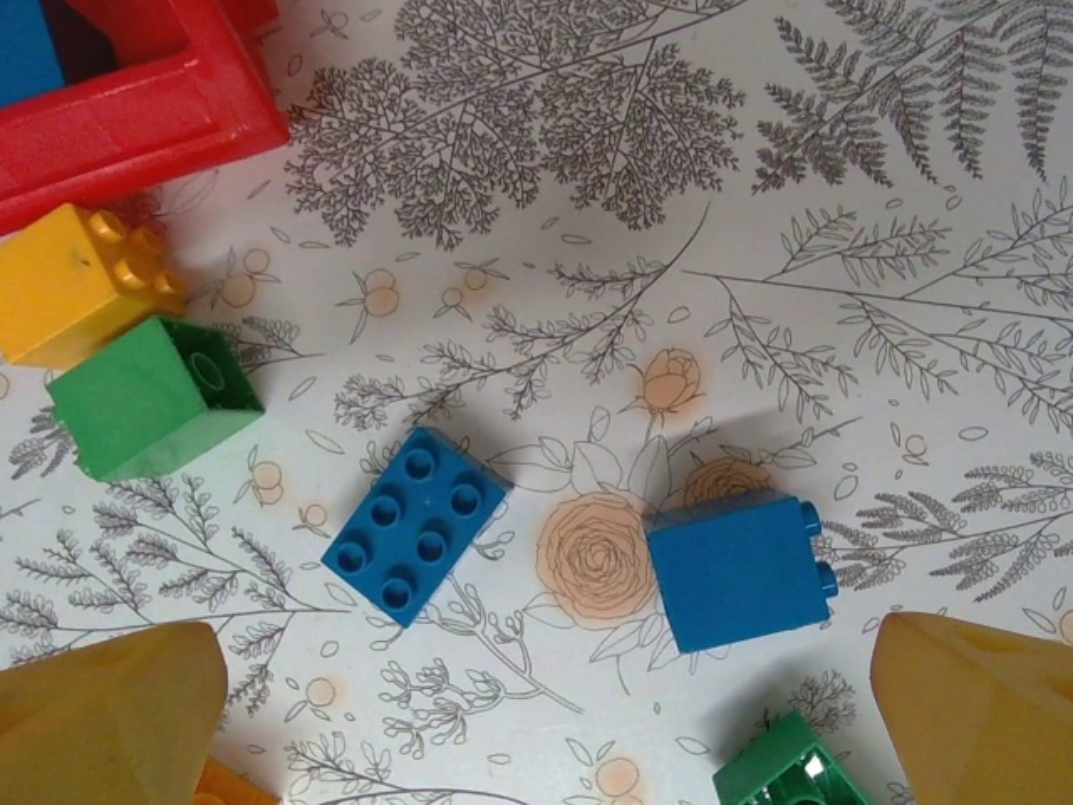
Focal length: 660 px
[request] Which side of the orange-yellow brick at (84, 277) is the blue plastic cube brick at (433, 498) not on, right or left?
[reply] left
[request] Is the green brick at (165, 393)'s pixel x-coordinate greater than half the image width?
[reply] no
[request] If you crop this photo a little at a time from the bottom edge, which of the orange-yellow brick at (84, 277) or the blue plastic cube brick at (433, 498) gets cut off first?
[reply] the blue plastic cube brick
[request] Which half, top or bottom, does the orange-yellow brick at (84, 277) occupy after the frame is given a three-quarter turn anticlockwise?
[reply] top
